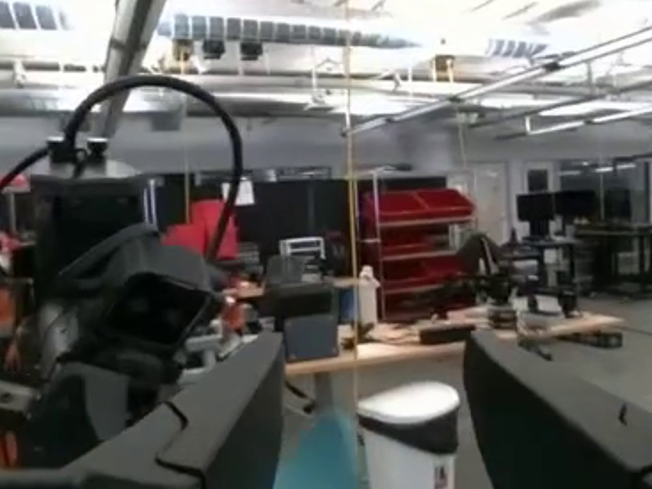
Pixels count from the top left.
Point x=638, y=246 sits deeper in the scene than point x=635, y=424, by 19 feet.
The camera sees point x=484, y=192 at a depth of 19 feet.
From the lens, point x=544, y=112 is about 19 feet away.
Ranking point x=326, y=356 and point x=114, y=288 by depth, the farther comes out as point x=326, y=356.
